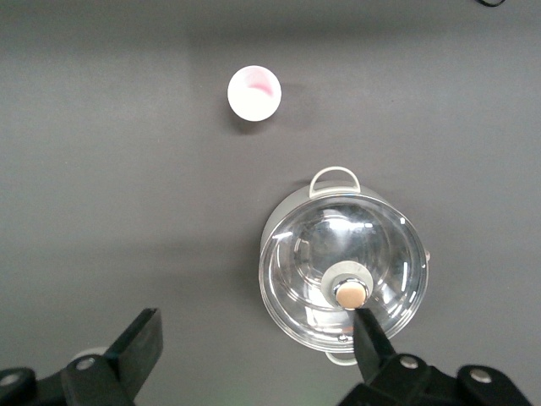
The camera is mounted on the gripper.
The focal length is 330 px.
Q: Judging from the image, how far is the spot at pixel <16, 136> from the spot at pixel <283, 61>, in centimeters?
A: It comes to 48.1 cm.
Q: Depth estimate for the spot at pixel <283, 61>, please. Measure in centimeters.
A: Approximately 53.7 cm.
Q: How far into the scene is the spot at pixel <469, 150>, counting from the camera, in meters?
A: The spot at pixel <469, 150> sits about 0.557 m away.
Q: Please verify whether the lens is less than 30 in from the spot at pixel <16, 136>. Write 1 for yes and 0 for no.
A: 1
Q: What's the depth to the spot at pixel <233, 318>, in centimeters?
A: The camera is 62.3 cm from the spot at pixel <233, 318>.
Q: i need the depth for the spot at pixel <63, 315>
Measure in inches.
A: Depth: 24.7 in.
